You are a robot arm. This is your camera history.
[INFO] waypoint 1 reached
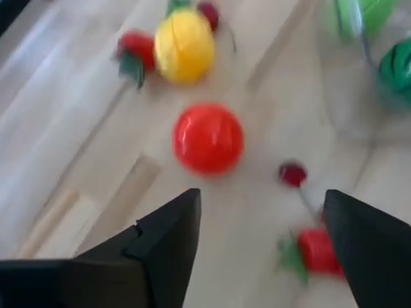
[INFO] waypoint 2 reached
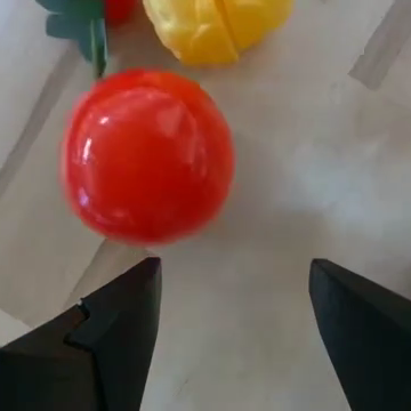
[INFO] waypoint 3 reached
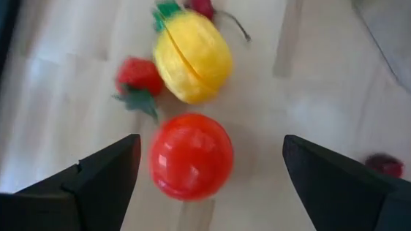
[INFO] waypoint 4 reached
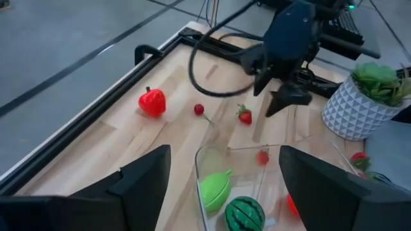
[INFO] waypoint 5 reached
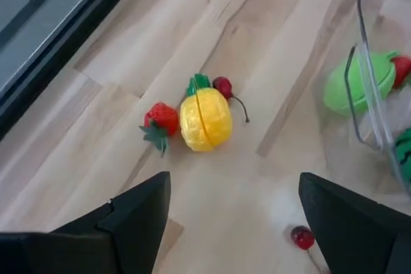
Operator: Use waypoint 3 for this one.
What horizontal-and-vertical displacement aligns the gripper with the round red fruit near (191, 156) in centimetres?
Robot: 1.0 cm to the left, then 1.6 cm down
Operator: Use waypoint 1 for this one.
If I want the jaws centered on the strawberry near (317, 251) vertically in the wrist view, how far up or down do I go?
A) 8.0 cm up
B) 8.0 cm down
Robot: B
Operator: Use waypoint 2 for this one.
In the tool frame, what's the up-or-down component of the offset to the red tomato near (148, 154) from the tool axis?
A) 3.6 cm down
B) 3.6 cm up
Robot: B
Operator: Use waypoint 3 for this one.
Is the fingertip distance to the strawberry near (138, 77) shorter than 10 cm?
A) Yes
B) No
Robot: A
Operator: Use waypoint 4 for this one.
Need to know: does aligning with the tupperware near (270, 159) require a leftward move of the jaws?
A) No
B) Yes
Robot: A
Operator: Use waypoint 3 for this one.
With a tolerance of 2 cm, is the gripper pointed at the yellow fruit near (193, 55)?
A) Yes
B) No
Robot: B
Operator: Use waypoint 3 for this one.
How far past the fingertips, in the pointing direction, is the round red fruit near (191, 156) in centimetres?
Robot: 1.4 cm
